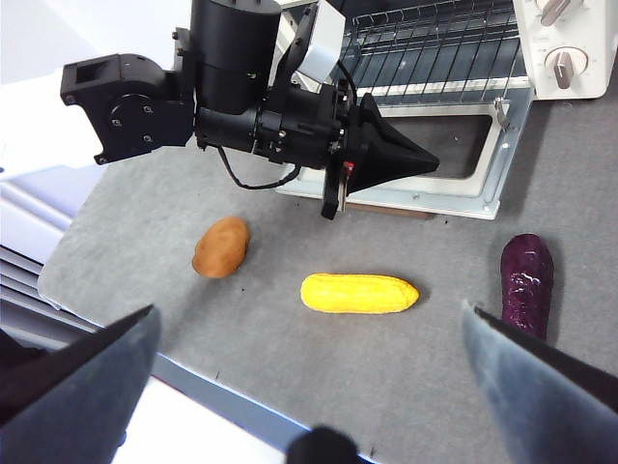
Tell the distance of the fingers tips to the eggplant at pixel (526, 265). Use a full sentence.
The straight-line distance between the gripper tips and the eggplant at pixel (526, 265) is 310 mm.
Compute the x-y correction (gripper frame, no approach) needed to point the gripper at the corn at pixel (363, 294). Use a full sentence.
To line the gripper up with the corn at pixel (363, 294) in its own frame, it should move 49 mm right and 153 mm down.
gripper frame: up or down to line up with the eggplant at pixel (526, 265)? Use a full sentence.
In the gripper frame, the vertical direction toward the eggplant at pixel (526, 265) is down.
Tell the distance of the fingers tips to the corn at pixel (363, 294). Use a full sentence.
The straight-line distance between the gripper tips and the corn at pixel (363, 294) is 324 mm.
